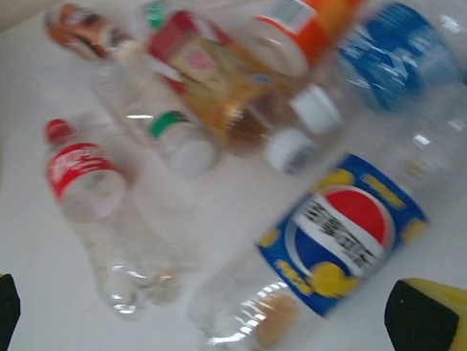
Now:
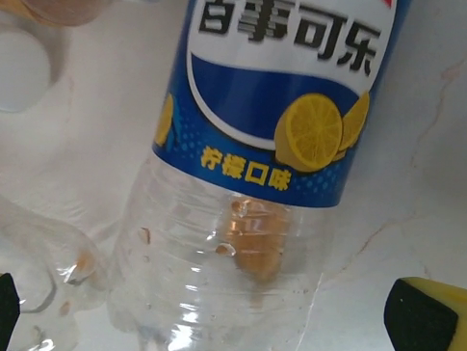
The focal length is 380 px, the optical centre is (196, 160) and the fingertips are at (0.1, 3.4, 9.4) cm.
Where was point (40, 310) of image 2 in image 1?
[142, 287]
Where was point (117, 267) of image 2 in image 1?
[208, 291]
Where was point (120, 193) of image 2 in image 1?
[210, 252]
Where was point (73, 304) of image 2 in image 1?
[154, 296]
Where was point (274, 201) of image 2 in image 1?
[300, 297]
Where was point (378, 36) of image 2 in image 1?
[375, 259]
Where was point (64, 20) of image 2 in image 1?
[232, 151]
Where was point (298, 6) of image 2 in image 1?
[346, 230]
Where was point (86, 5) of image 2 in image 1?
[252, 153]
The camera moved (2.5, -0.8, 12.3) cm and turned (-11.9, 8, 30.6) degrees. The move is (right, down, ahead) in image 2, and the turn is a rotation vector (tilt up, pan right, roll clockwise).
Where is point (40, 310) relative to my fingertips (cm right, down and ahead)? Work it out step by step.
Same point in image 1: (142, 287)
Lens distortion: small
Without the rotation = (142, 287) rotated by (11.9, -8, -30.6) degrees = (144, 231)
Parallax in x = 144 - 40 = 104 px
Pixels from centre = 144 - 196 = -52 px
Depth = (focal length × move right - pixels from centre × move ahead) / parallax = (380 × 2.5 - (-52) × 12.3) / 104 = (950 - (-639.6)) / 104 = 1589.6 / 104 = 15.3 cm
Right of the camera = (x - centre x) × depth / focal length = (40 - 196) × 15.3 / 380 = -6.3 cm
Down from the camera = (y - centre y) × depth / focal length = (310 - 160) × 15.3 / 380 = 6.0 cm
Offset = (right, down, depth) - fingertips = (-6.3, 6.0, 15.3) - (0.1, 3.4, 9.4) = (-6.4, 2.6, 5.9) cm
Would closing now pinch that exact spot? no
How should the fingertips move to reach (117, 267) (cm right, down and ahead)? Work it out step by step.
Same point in image 1: (208, 291)
Lens distortion: small
Without the rotation = (208, 291) rotated by (11.9, -8, -30.6) degrees = (200, 201)
Parallax in x = 200 - 117 = 83 px
Pixels from centre = 200 - 196 = 4 px
Depth = (focal length × move right - pixels from centre × move ahead) / parallax = (380 × 2.5 - 4 × 12.3) / 83 = (950 - 49.2) / 83 = 900.8 / 83 = 10.9 cm
Right of the camera = (x - centre x) × depth / focal length = (117 - 196) × 10.9 / 380 = -2.3 cm
Down from the camera = (y - centre y) × depth / focal length = (267 - 160) × 10.9 / 380 = 3.1 cm
Offset = (right, down, depth) - fingertips = (-2.3, 3.1, 10.9) - (0.1, 3.4, 9.4) = (-2.4, -0.3, 1.5) cm
Would closing now pinch that exact spot? maybe
